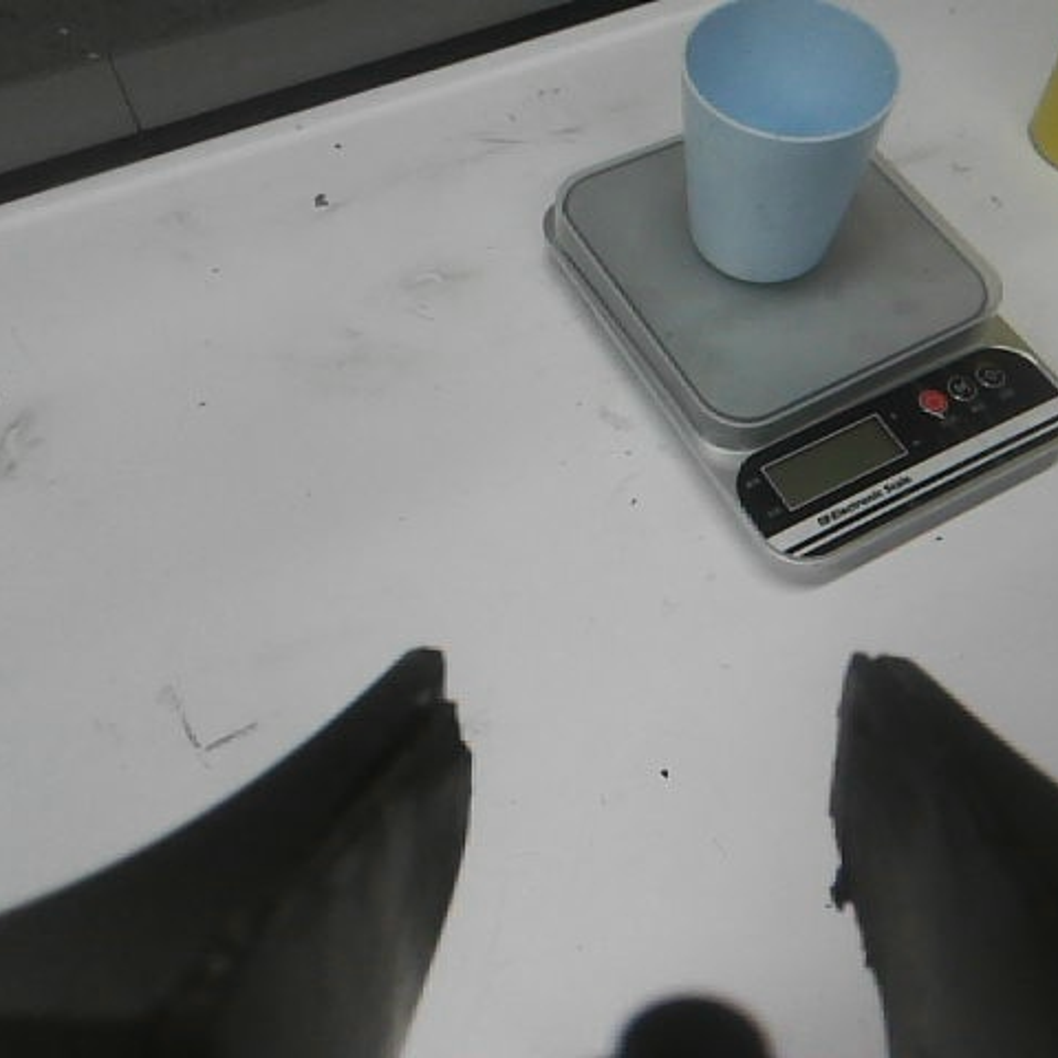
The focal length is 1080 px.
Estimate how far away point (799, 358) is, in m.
0.41
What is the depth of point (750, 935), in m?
0.33
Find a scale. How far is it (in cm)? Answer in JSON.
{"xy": [856, 402], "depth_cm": 41.8}
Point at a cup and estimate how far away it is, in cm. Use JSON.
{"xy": [787, 78], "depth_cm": 41.0}
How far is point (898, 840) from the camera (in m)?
0.10
